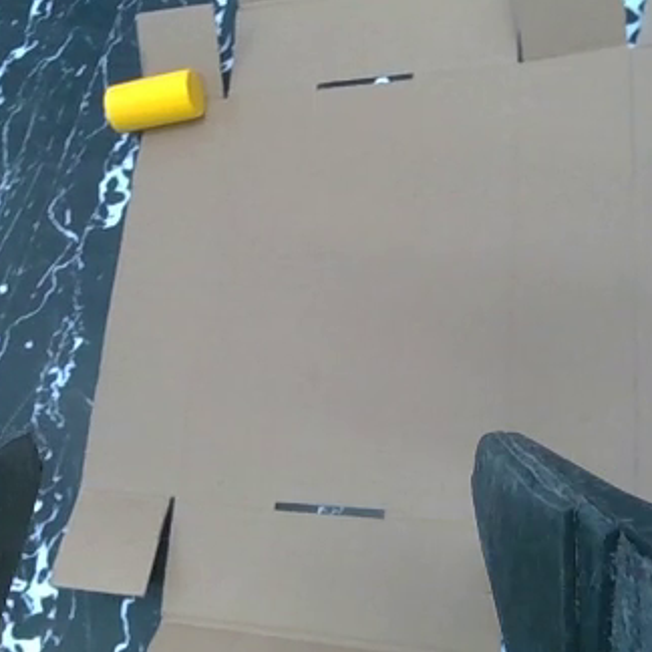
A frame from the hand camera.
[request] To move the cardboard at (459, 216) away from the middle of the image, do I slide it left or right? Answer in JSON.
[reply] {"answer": "right"}
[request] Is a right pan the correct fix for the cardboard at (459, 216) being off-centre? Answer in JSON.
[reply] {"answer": "yes"}
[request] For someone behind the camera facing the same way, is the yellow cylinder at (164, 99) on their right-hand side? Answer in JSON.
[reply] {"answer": "no"}
